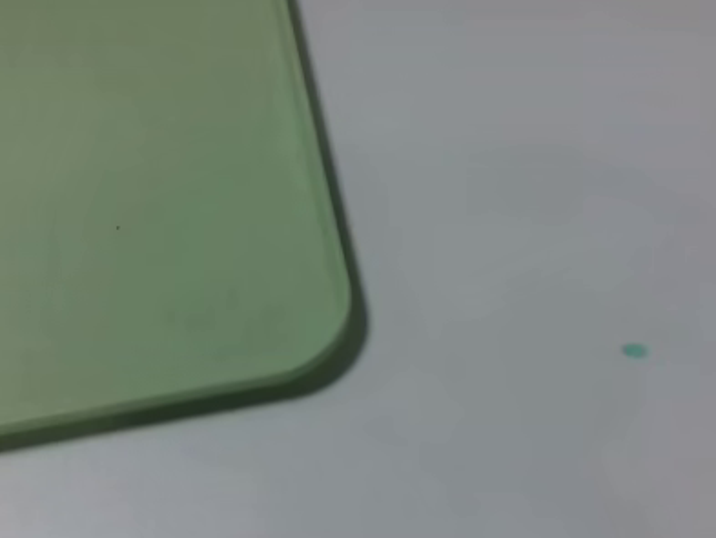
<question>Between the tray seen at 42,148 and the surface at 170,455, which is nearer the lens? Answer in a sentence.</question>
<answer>Comparing the surface at 170,455 and the tray seen at 42,148, the smaller distance from the camera belongs to the surface at 170,455.</answer>
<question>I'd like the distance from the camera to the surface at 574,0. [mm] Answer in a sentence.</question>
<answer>The estimated depth of the surface at 574,0 from the camera is 502mm.</answer>
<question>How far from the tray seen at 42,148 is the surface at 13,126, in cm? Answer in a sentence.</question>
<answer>From the surface at 13,126 to the tray seen at 42,148 it is 1.9cm.</answer>
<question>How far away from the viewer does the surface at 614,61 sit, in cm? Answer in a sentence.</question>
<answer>The camera sees the surface at 614,61 at a depth of 48.1cm.</answer>
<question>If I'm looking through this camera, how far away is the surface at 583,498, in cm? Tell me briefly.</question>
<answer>The camera is separated from the surface at 583,498 by 37.1cm.</answer>
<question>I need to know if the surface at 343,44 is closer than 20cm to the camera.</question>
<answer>no</answer>
